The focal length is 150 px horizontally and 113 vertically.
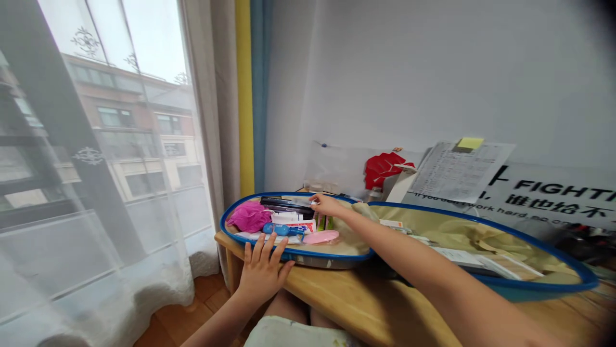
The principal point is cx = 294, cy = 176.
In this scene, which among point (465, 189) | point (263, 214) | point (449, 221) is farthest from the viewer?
point (465, 189)

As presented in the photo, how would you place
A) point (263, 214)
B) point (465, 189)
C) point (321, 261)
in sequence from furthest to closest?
1. point (465, 189)
2. point (263, 214)
3. point (321, 261)

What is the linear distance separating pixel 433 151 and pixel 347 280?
689 millimetres

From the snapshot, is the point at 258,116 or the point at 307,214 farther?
the point at 258,116

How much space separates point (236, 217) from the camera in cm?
42.5

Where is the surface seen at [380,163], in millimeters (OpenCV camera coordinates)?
(416, -81, 731)

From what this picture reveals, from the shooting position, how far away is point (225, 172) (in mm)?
679

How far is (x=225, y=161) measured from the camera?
65.3 cm

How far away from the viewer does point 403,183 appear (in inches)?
26.28

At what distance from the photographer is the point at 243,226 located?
1.375ft

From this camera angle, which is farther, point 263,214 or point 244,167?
point 244,167

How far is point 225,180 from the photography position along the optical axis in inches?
27.39

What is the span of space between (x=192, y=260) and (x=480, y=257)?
4.331ft

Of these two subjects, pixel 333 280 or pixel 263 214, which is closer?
pixel 333 280

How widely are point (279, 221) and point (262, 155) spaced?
48.4 centimetres

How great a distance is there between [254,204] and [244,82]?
0.58 metres

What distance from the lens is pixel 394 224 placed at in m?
0.54

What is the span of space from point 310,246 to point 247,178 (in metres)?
0.53

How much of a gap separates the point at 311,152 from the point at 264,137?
290 millimetres

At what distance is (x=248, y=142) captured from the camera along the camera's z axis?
68.2 centimetres

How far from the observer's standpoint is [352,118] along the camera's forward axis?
3.453ft

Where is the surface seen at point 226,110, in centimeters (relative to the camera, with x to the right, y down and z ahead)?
(-25.3, -32.8, 56.7)

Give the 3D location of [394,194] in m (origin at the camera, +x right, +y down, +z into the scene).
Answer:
(0.459, 0.109, 0.696)
